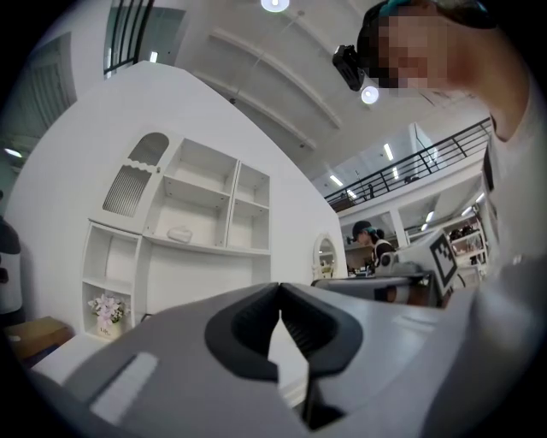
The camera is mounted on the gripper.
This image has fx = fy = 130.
Straight-line distance, pixel column 297, row 182 to pixel column 356, row 191? Give it in m.
Answer:
3.88 m
Depth of pixel column 320, row 210 from the viewer? Give it in m.
Answer:
1.93 m
Pixel column 320, row 210 and pixel column 365, row 170: distance? Give it in m.
Answer:
5.24 m
Given pixel column 342, row 288 and pixel column 338, row 169, return the one farther from the camera.
Answer:
pixel column 338, row 169
